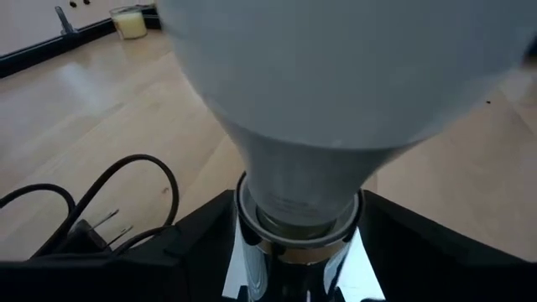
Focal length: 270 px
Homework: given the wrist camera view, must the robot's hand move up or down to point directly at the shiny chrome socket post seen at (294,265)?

Down

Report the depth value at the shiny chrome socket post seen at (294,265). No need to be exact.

4 inches

